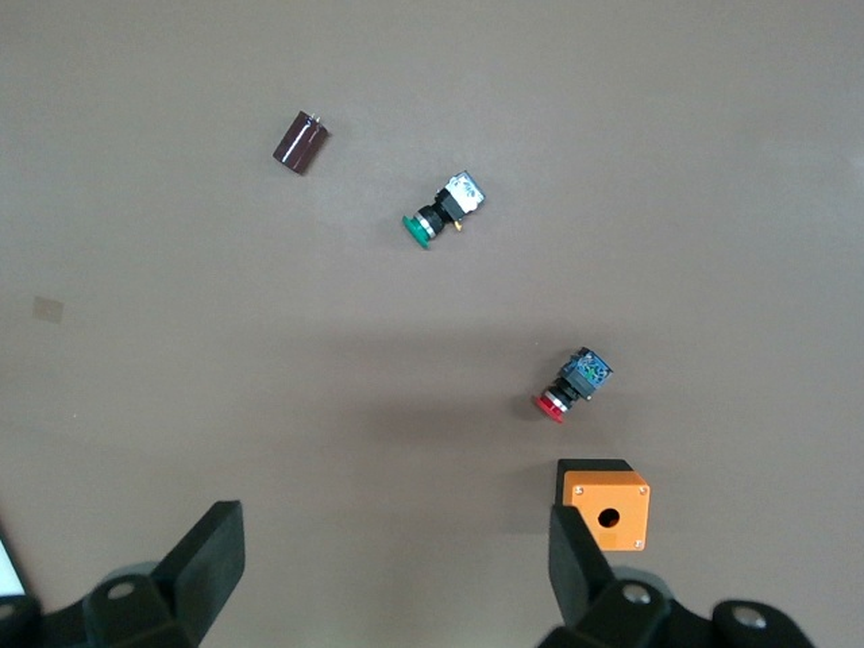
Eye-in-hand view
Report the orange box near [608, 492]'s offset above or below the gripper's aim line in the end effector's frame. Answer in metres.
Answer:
In the gripper frame, the vertical correction needed to align with the orange box near [608, 492] is 0.14 m down.
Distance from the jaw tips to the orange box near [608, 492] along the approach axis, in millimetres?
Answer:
Still 330 mm.
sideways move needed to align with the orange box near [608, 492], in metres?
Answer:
0.18 m to the right to line up with the orange box near [608, 492].
